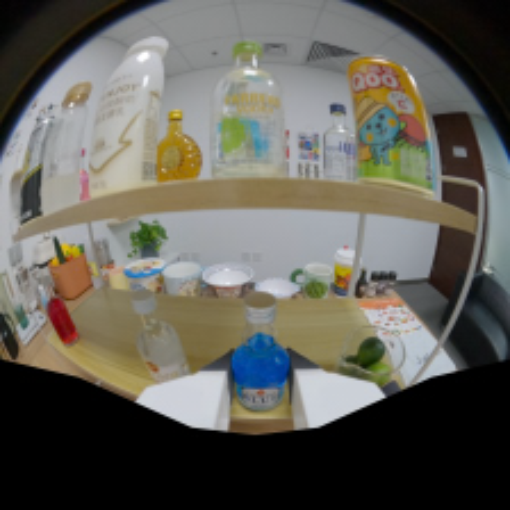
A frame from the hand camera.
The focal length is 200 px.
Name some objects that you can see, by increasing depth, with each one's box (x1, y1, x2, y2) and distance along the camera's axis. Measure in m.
- clear glass bottle: [212, 41, 287, 178], 0.070 m
- clear glass bottle: [232, 291, 289, 412], 0.094 m
- glass bowl: [335, 326, 405, 387], 0.121 m
- clear glass bottle: [132, 289, 189, 382], 0.125 m
- green avocado: [357, 337, 385, 369], 0.131 m
- clear glass bottle: [323, 102, 351, 180], 0.160 m
- small amber bottle: [157, 109, 203, 182], 0.179 m
- green white mug: [289, 262, 332, 298], 0.543 m
- white bowl: [203, 262, 255, 298], 0.551 m
- white bowl: [255, 278, 301, 298], 0.573 m
- green potted plant: [128, 221, 168, 257], 1.255 m

